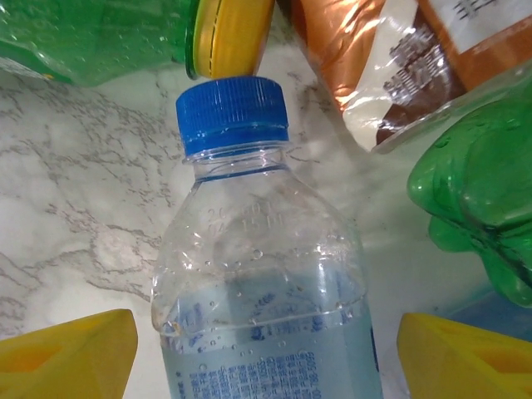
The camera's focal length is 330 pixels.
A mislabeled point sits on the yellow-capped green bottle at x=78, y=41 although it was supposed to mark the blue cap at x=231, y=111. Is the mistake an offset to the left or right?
left

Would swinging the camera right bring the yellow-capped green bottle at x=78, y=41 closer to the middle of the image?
no

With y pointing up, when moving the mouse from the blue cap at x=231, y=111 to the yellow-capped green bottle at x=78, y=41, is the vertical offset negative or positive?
positive

